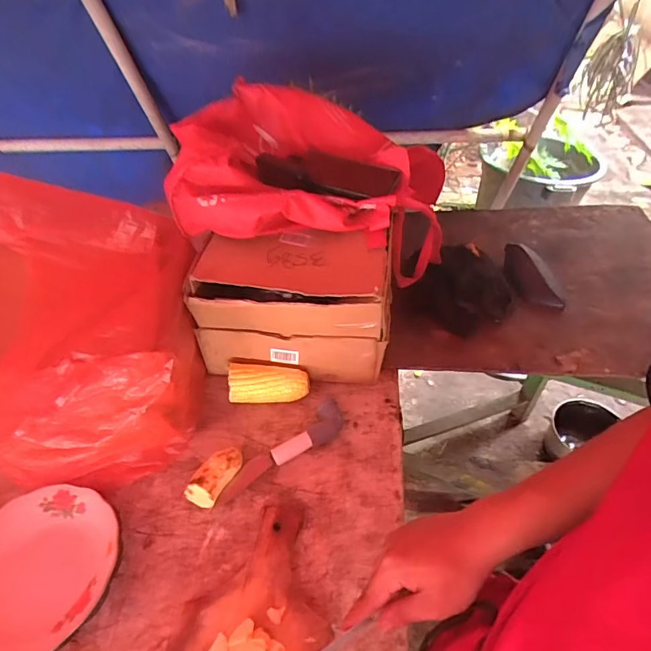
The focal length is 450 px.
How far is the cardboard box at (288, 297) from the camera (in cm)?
68.0
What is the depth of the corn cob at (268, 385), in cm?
66.9
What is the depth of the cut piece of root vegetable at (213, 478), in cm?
57.2
